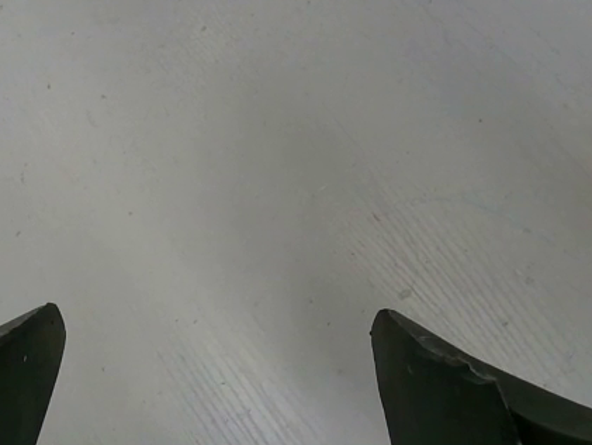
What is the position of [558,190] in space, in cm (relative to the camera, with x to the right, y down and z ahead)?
(12.1, -1.4, 27.0)

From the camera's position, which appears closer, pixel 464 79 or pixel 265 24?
pixel 464 79

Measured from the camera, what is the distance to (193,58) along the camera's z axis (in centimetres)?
30.9

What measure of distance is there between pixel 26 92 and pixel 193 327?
0.581 ft

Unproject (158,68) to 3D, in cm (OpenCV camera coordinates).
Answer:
(-7.8, -8.7, 31.2)

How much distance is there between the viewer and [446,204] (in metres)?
0.276

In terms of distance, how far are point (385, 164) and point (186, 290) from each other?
4.79 inches

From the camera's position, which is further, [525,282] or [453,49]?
[453,49]

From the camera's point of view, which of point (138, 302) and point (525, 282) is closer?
point (525, 282)

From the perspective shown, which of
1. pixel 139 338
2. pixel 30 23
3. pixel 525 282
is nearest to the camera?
pixel 525 282

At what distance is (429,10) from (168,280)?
0.193 meters

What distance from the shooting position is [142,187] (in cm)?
30.1

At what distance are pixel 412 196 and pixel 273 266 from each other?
0.253 ft

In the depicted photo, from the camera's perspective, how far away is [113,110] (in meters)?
0.312

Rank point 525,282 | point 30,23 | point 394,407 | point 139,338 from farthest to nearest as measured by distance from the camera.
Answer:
point 30,23
point 139,338
point 525,282
point 394,407

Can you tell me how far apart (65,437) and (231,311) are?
0.117m

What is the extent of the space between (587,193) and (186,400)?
21.8cm

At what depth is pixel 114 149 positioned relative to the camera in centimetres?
30.7

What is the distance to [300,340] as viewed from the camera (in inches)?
10.83

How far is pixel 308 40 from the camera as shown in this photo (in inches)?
11.84

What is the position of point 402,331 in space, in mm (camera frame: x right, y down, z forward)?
(24, 25, 128)

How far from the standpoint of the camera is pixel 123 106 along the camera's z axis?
0.311 m

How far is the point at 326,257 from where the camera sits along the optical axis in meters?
0.280
